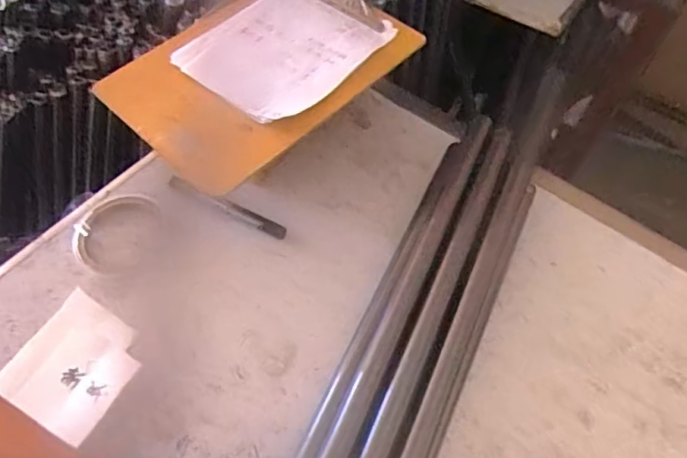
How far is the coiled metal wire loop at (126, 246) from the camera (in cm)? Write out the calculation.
Edges: (73, 228), (160, 228)
Actual size ≈ 8.9 cm
Size in the image = 160 - 73 = 87 px
Focal length ≈ 570 px
Depth = focal length * actual size / size in the image = 570 * 8.9 / 87 = 58.3 cm
